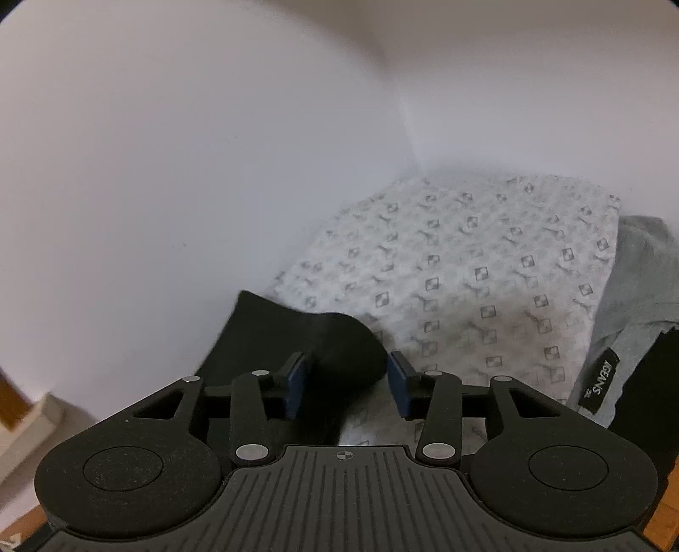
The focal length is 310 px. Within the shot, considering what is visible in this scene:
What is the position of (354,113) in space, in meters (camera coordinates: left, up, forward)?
(-0.014, 0.270, 0.456)

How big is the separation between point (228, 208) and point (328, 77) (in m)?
0.25

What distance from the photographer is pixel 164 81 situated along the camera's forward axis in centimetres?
29.6

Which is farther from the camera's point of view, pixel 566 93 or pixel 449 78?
pixel 449 78

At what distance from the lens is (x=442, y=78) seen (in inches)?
14.36

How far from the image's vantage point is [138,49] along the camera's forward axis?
25.7 centimetres

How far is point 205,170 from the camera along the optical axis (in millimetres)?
362

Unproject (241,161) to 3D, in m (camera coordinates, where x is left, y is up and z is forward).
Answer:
(0.137, 0.163, 0.387)

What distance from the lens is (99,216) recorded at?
11.74 inches

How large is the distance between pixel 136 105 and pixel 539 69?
18.86 inches

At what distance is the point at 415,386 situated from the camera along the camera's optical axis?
99mm

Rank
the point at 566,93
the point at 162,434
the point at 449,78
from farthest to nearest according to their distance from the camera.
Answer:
the point at 449,78 → the point at 566,93 → the point at 162,434

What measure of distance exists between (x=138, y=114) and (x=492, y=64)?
43.8cm

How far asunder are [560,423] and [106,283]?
0.43 m

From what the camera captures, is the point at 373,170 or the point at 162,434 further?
the point at 373,170

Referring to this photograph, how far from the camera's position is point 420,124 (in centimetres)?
43.6

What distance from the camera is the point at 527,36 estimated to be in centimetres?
23.7

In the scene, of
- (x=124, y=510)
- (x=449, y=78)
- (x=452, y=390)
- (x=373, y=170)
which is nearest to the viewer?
(x=124, y=510)

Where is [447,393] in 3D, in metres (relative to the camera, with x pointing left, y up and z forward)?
(-0.028, -0.030, 0.083)

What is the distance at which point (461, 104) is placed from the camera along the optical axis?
36.8 cm

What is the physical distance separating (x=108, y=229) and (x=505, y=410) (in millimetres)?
416

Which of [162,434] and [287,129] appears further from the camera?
[287,129]

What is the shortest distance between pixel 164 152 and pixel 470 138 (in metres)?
0.40
